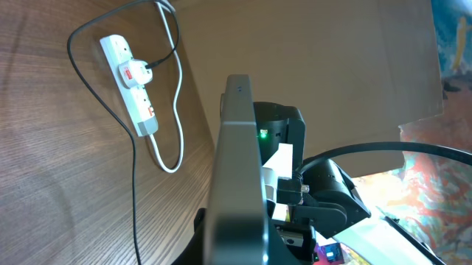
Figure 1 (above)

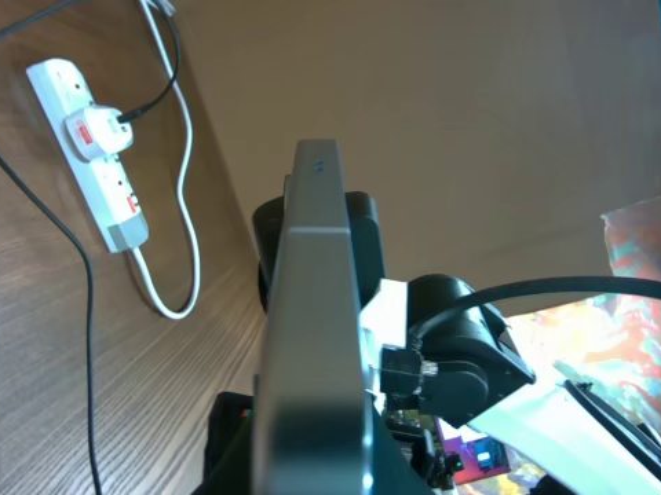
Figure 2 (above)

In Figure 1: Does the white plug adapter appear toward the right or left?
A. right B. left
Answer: B
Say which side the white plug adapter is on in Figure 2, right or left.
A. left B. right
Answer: A
